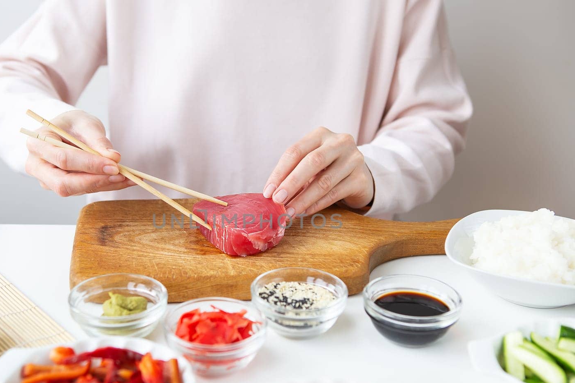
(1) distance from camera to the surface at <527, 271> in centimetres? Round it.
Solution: 68
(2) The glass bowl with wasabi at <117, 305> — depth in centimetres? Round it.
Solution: 64
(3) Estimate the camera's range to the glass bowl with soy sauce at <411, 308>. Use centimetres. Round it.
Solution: 66
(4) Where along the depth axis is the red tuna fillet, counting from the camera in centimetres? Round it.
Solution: 78
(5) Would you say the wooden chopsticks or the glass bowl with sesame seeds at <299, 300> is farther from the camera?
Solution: wooden chopsticks
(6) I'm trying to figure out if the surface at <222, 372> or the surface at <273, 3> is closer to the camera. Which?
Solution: surface at <222, 372>
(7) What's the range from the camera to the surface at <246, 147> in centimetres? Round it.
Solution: 99
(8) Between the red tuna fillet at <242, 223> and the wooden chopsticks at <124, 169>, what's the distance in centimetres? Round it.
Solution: 14
